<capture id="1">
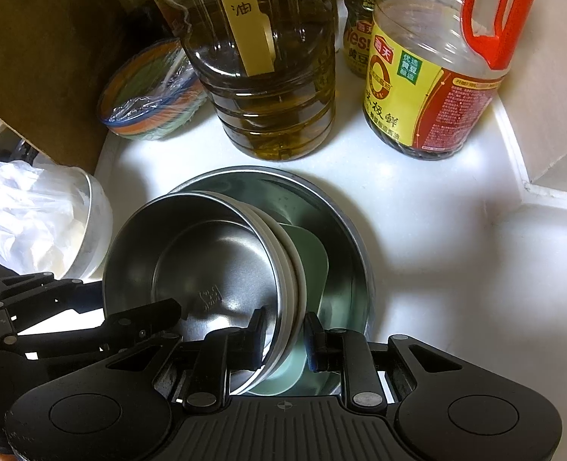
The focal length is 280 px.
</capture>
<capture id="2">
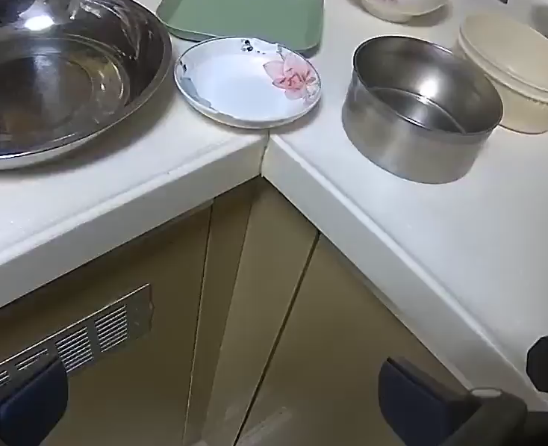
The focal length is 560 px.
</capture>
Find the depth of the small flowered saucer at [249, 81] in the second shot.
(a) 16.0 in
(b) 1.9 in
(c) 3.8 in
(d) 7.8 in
a
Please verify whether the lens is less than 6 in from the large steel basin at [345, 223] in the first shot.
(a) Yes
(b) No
b
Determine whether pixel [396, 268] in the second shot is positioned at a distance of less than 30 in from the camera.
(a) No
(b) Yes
b
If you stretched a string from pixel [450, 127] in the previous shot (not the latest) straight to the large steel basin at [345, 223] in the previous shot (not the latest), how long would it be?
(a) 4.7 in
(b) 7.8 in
a
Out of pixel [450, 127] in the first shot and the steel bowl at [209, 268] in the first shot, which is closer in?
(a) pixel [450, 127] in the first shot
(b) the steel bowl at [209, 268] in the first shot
b
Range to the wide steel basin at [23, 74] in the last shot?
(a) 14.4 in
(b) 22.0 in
a
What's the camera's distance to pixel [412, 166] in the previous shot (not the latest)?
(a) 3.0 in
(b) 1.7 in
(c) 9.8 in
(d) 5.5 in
c
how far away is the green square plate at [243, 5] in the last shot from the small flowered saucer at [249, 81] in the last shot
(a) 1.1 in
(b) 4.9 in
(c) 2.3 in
b
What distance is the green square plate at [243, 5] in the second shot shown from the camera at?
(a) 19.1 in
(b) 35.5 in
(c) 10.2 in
a
